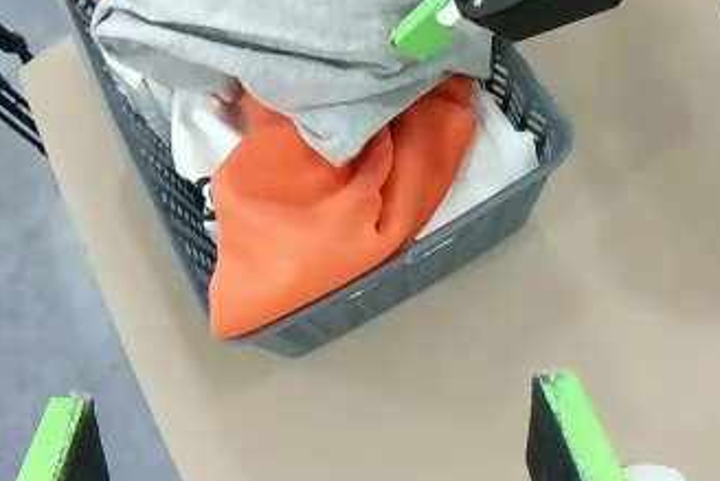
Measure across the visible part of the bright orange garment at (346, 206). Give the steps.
Actual size ~ 12.3 cm
Edges: (216, 216), (440, 200)
Size in the image = sqrt((440 - 216)**2 + (216 - 200)**2) = 225 px
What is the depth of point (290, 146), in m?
0.41
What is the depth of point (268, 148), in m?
0.41
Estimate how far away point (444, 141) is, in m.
0.44
